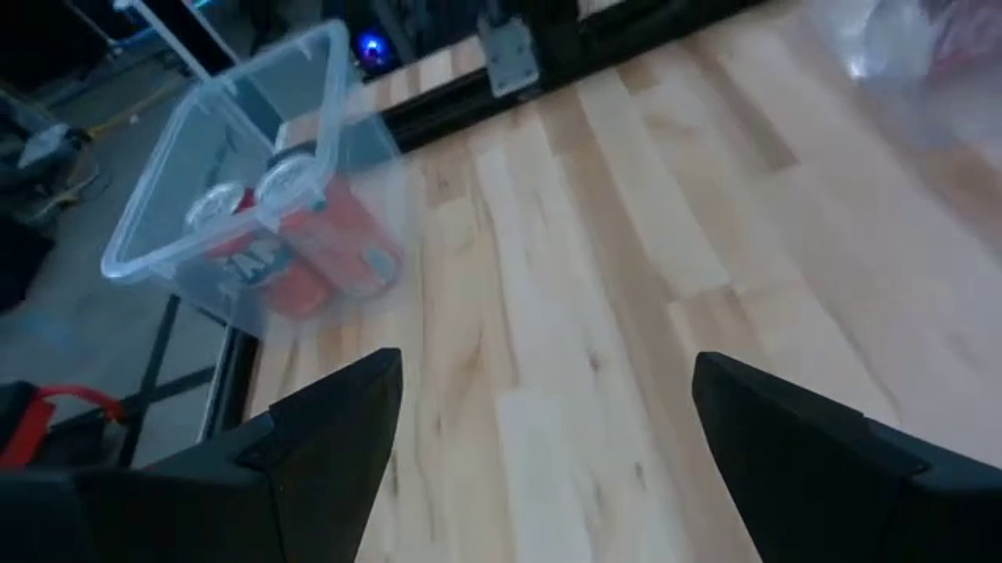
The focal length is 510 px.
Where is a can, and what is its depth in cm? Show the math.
Position in the image: (332, 229)
Edges: (273, 167), (392, 286)
Size in pixels = √((392 - 273)² + (286 - 167)²) = 168 px
Actual size ≈ 13.6 cm
Distance = focal length × actual size / size in pixels = 510 × 13.6 / 168 = 41.3 cm
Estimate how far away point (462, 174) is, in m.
0.516
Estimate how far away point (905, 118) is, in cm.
36.6
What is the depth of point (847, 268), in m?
0.319
